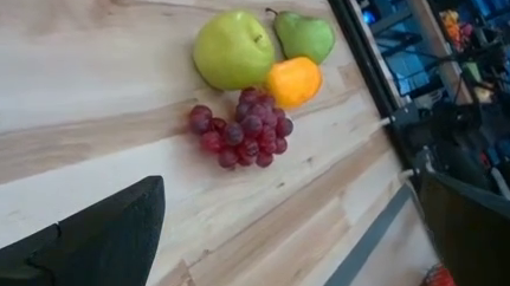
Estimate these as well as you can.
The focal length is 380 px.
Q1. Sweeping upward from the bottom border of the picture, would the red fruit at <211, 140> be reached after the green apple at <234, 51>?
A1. no

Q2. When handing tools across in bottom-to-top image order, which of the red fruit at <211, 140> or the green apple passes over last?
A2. the green apple

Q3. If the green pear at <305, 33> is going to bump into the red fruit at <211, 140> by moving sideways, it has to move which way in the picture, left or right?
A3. left

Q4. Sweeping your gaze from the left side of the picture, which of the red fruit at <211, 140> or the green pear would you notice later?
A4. the green pear

